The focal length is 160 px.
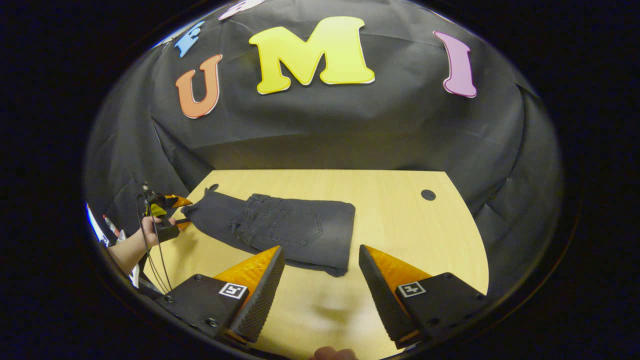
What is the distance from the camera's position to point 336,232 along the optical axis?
1.155 ft

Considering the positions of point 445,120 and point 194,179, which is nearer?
point 445,120

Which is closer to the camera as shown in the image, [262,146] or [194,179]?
[262,146]

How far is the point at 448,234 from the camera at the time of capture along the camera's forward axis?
31.3 centimetres

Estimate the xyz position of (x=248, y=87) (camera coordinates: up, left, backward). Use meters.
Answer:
(0.378, 0.252, -0.420)

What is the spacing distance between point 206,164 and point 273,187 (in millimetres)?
508

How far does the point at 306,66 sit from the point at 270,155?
15.70 inches

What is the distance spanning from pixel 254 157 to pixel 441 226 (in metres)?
0.729

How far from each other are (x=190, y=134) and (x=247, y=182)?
0.459 metres

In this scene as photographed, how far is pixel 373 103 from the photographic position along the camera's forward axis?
39.6cm

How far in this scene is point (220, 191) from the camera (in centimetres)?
59.4

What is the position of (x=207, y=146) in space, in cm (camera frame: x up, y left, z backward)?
(20.2, 54.4, -61.1)

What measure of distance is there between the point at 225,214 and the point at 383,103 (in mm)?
634

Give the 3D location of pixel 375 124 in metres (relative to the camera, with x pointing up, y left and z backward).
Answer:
(0.208, -0.167, -0.443)

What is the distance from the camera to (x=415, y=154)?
0.492 metres

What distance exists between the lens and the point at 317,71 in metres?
0.360

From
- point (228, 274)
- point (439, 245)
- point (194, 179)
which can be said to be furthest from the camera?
point (194, 179)

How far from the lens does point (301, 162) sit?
617 mm

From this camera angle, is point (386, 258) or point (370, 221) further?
point (370, 221)

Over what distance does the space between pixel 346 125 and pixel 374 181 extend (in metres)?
0.235

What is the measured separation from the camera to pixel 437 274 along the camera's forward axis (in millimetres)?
238

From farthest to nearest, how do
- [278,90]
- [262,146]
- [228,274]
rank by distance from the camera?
[262,146] → [278,90] → [228,274]

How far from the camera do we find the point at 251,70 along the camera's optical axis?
377 mm
